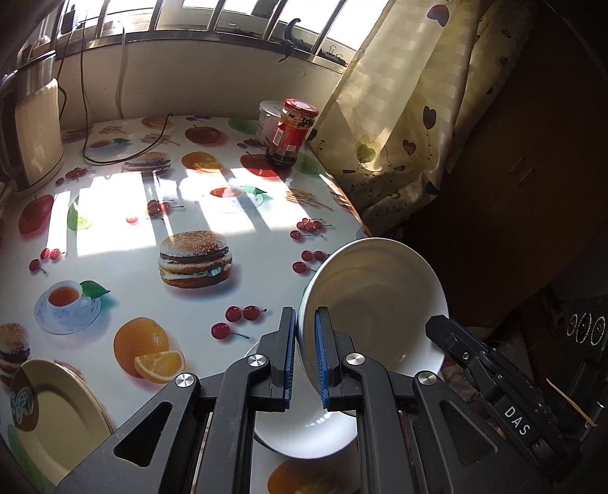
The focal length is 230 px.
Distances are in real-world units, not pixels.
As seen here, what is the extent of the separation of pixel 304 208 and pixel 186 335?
278 millimetres

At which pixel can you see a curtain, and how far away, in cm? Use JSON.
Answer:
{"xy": [410, 113], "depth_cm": 52.0}

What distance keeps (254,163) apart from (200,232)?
202 mm

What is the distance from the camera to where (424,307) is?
0.15m

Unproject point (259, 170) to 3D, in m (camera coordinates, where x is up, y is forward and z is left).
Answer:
(0.159, 0.414, 0.080)

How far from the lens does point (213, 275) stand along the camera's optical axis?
0.861ft

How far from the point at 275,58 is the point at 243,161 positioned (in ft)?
1.02

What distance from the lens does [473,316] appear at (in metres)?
0.80

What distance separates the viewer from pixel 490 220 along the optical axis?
693 mm

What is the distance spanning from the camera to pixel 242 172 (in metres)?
0.39

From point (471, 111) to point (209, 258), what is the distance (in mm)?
955

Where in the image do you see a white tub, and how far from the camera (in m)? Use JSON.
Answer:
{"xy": [269, 117], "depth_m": 0.414}

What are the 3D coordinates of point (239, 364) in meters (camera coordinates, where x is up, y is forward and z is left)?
(-0.038, 0.074, 0.022)

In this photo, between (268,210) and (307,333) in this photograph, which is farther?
(268,210)

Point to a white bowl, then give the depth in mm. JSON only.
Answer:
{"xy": [374, 300], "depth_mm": 160}

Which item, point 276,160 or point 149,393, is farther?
point 276,160

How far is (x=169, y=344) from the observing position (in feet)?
0.65

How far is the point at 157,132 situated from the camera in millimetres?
374

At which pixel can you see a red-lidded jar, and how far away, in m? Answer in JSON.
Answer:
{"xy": [292, 131], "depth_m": 0.378}

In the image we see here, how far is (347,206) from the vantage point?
45.1 cm

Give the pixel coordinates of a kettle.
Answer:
(34, 133)

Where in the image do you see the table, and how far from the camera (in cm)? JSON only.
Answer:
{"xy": [125, 247], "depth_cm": 22.9}
